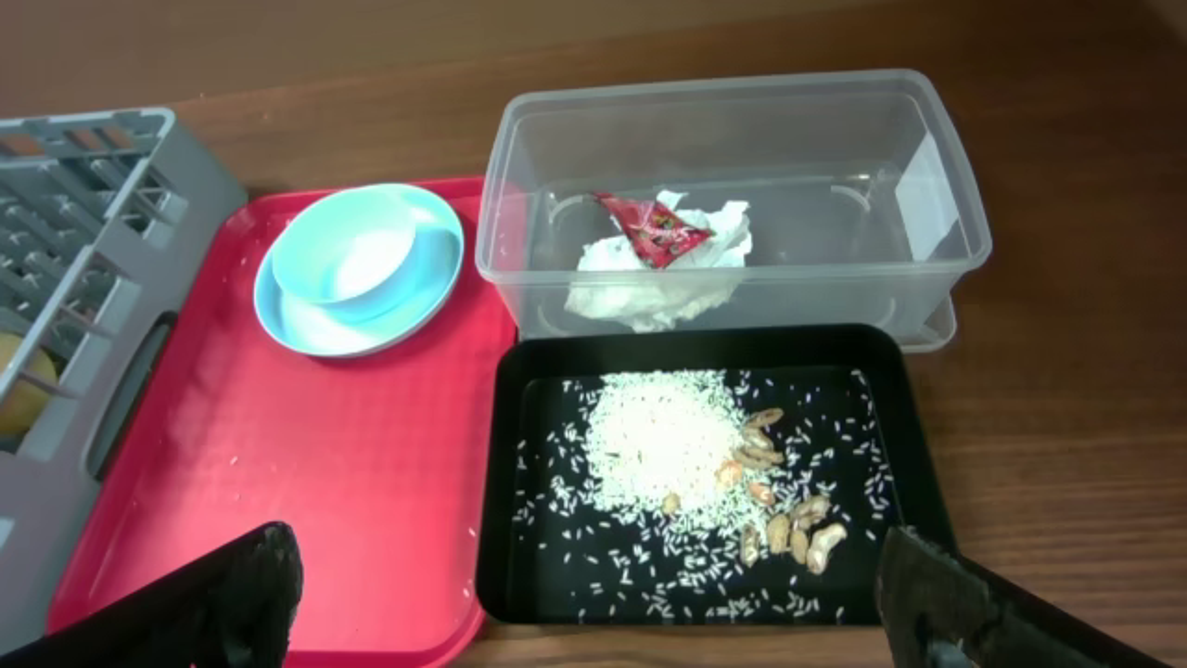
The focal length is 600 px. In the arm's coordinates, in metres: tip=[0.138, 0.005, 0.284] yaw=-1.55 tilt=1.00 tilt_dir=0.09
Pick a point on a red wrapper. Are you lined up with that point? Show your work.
Red wrapper: at (661, 234)
Going straight down, the gripper lands: below the image
Gap right in the image ≈ 0.027 m
Gap up in the image ≈ 0.282 m
Image right, in the arm's axes = (cos(yaw), sin(yaw)) = (cos(-1.55), sin(-1.55)) = (0.021, -1.000)
Image up, in the arm's axes = (-sin(yaw), cos(yaw)) = (1.000, 0.021)
Move = gap right * image right + gap up * image up = 0.027 * (0.021, -1.000) + 0.282 * (1.000, 0.021) = (0.283, -0.021) m
New position = tip + move = (0.138, 0.005) + (0.283, -0.021) = (0.421, -0.016) m
Distance to move = sqrt(0.283^2 + (-0.021)^2) = 0.284 m
Lined up (within 0.02 m)? 0.284 >= 0.02, so no
